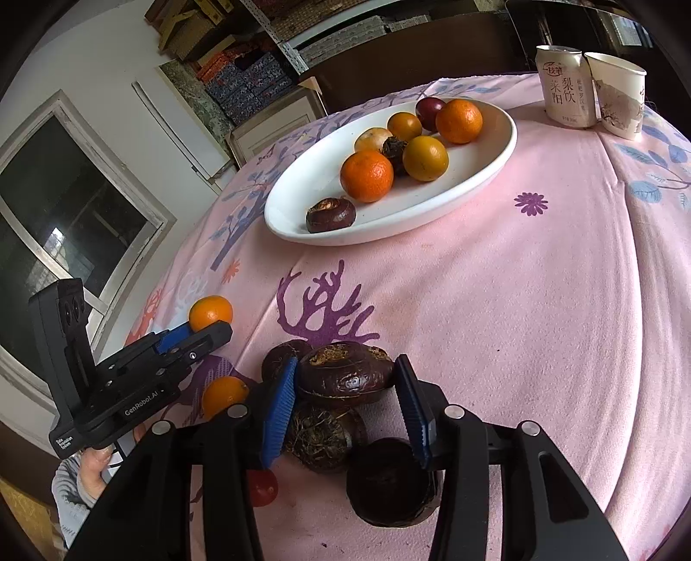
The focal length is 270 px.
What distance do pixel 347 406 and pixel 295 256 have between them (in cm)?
16.2

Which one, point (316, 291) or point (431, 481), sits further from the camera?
point (316, 291)

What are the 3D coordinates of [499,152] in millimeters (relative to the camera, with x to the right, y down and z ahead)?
(115, -107, 157)

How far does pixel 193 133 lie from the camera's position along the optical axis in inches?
43.03

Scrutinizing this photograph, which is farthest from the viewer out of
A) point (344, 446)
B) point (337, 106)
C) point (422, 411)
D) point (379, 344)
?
point (337, 106)

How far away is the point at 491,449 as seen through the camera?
6.1 cm

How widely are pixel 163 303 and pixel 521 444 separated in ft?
1.458

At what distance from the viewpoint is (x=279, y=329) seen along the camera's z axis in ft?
0.641

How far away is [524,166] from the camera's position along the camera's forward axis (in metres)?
0.165

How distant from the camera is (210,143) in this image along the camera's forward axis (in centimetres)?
119.9

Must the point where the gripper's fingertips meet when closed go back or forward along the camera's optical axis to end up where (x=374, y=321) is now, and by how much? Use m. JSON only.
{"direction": "forward", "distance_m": 0.030}

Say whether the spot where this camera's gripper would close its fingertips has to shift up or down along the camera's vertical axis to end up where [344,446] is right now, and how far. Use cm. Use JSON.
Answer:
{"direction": "down", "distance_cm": 3.2}

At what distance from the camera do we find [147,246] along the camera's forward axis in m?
1.078

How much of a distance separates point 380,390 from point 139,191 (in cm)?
149.0

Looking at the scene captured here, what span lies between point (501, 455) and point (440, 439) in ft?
0.070

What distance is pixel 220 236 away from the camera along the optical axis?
378mm

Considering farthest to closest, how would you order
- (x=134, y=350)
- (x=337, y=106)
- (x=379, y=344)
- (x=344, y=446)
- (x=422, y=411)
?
(x=337, y=106)
(x=134, y=350)
(x=379, y=344)
(x=344, y=446)
(x=422, y=411)

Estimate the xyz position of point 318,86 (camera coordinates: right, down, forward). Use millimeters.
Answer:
(-125, -906, 898)

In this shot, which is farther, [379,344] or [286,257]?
[286,257]

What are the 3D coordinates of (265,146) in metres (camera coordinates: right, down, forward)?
(-0.425, -0.770, 1.186)

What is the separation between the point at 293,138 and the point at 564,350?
590 millimetres

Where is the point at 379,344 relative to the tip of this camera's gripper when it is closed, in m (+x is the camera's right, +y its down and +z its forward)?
(0.017, -0.008, 0.020)

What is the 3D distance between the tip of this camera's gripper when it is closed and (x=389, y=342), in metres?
0.030

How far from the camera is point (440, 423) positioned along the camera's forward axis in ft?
0.237

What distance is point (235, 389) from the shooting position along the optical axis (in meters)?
0.152

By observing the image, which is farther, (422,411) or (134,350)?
(134,350)

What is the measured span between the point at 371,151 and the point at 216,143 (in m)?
1.502
